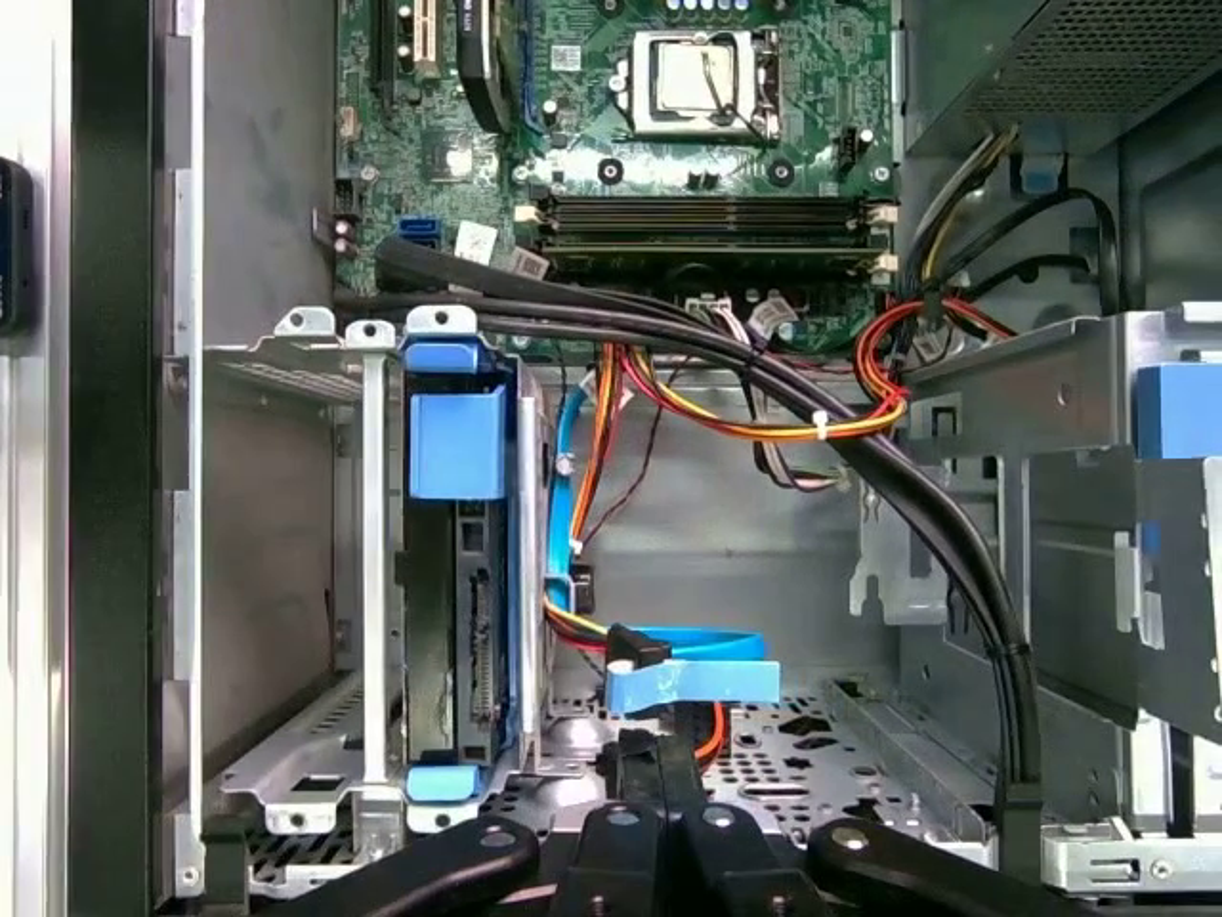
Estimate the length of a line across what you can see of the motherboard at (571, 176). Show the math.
True span ≈ 24.2 cm
Edges: (337, 176), (892, 176)
Span in pixels = 892 − 337 = 555 px
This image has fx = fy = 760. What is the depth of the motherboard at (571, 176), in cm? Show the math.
Depth = focal length × true span ÷ span in pixels = 760 × 24.2 ÷ 555 = 33.1 cm
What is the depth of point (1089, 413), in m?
0.198
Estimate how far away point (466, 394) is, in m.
0.191
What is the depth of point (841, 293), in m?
0.330
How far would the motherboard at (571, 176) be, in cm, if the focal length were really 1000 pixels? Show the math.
Depth = focal length × true span ÷ span in pixels = 1000 × 24.2 ÷ 555 = 43.6 cm
